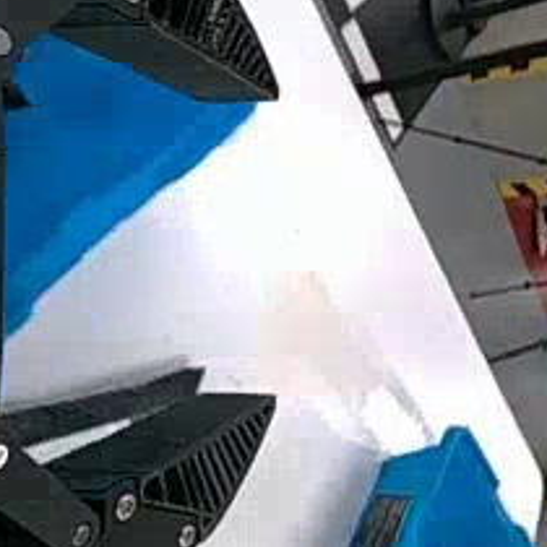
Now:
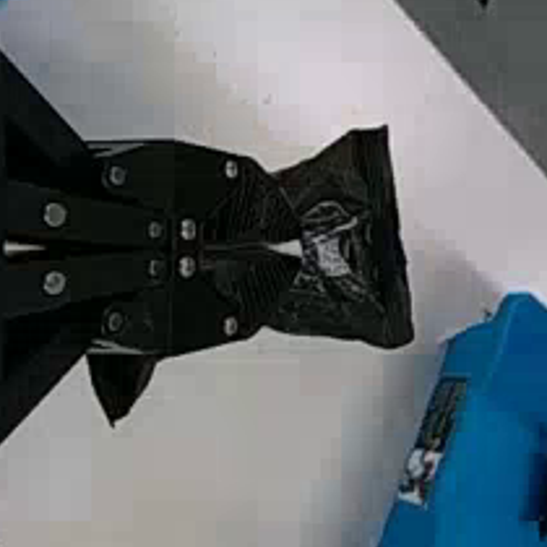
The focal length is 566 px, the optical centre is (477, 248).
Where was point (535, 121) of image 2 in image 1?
hidden
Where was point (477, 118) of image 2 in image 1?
[431, 269]
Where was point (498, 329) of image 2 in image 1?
[442, 456]
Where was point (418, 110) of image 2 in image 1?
[393, 256]
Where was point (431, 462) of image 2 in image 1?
out of view
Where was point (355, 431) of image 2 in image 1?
[302, 538]
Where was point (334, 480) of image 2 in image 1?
out of view
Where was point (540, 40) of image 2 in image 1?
[436, 189]
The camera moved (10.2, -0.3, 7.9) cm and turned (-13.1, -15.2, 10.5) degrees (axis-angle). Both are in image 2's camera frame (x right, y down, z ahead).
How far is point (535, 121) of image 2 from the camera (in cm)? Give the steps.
In image 1: hidden, so can't triangulate
Depth by eye ≈ 193.7 cm
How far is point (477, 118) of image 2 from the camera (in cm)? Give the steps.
In image 1: (431, 269)
Lens distortion: small
Without the rotation = (431, 269) rotated by (13.1, 15.2, -10.5) degrees = (575, 132)
Disparity in x = 575 - 477 = 98 px
Pixels from centre = 575 - 477 = 98 px
Depth = (focal length * move right - pixels from centre * move ahead) / disparity = (566 * 10.2 - 98 * 7.9) / 98 = (5773.2 - 774.2) / 98 = 4999 / 98 = 51.0 cm
